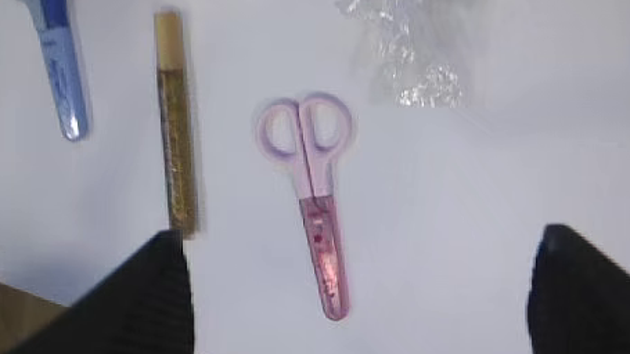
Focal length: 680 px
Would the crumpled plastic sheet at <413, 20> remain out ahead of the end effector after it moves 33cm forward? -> no
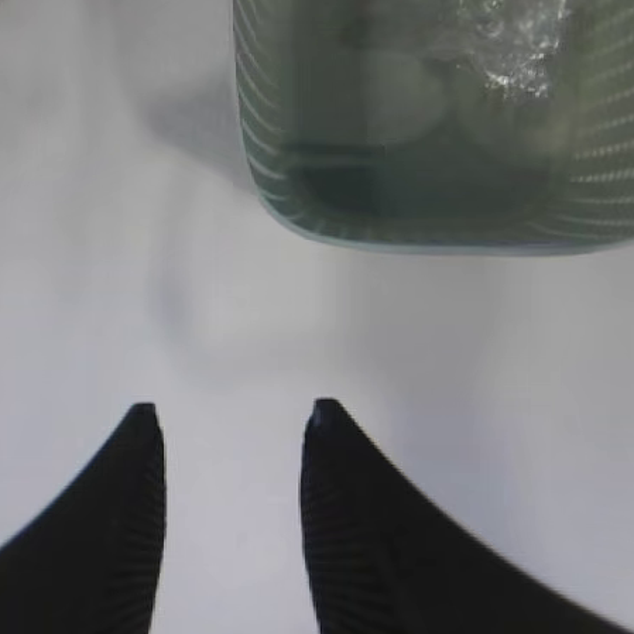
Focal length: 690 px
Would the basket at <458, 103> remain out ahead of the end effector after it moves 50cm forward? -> no
